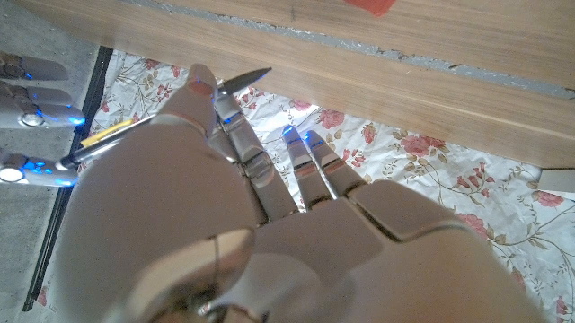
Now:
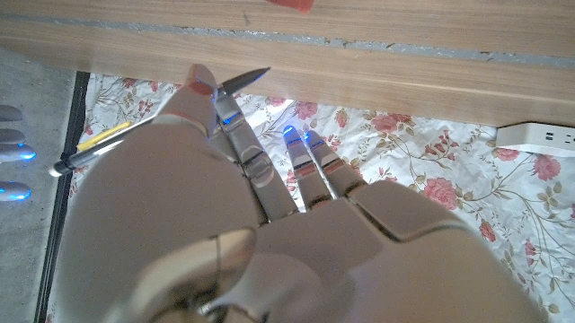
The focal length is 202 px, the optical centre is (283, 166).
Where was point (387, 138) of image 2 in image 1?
[417, 162]
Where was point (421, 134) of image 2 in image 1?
[455, 163]
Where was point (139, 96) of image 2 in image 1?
[160, 80]
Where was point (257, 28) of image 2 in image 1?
[302, 26]
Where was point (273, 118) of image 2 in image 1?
[295, 123]
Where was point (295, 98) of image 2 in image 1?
[321, 104]
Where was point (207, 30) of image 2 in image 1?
[245, 21]
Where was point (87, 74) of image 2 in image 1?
[110, 49]
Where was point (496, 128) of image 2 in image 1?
[540, 169]
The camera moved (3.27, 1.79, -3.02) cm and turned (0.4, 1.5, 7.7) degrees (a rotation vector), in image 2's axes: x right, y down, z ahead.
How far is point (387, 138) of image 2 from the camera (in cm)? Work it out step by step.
Match in image 1: (417, 162)
Lens distortion: small
With the camera's turn undone = (417, 162) rotated by (-0.4, -1.5, -7.7) degrees = (408, 146)
Shift in x = 408 - 387 = 21 px
Pixels from centre = 408 - 283 = 125 px
Depth = (focal length * move right - pixels from centre * move ahead) / shift = (202 * 3.27 - 125 * (-3.02)) / 21 = (660.54 - (-377.5)) / 21 = 1038.04 / 21 = 49.4 cm
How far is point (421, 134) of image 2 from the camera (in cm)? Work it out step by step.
Match in image 1: (455, 163)
Lens distortion: small
With the camera's turn undone = (455, 163) rotated by (-0.4, -1.5, -7.7) degrees = (444, 142)
Shift in x = 444 - 421 = 23 px
Pixels from centre = 444 - 283 = 161 px
Depth = (focal length * move right - pixels from centre * move ahead) / shift = (202 * 3.27 - 161 * (-3.02)) / 23 = (660.54 - (-486.22)) / 23 = 1146.76 / 23 = 49.9 cm
